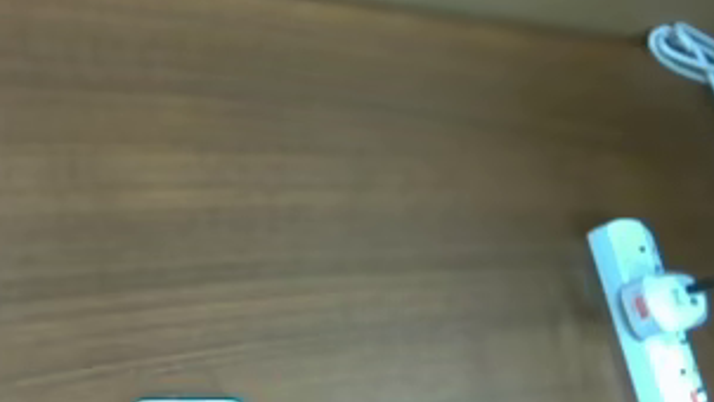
Say the depth of point x=263, y=5. Measure in millimetres.
Point x=263, y=5 appears at a camera distance of 590 millimetres.
What's the camera's distance to point x=542, y=391, in millimetres?
Point x=542, y=391 has a depth from the camera of 571 millimetres.
does point x=107, y=206 sit further than 1000 millimetres away from the lens
no
Please report the distance between the lens and point x=523, y=391. Measure in millimetres.
Point x=523, y=391 lies at roughly 562 millimetres from the camera.
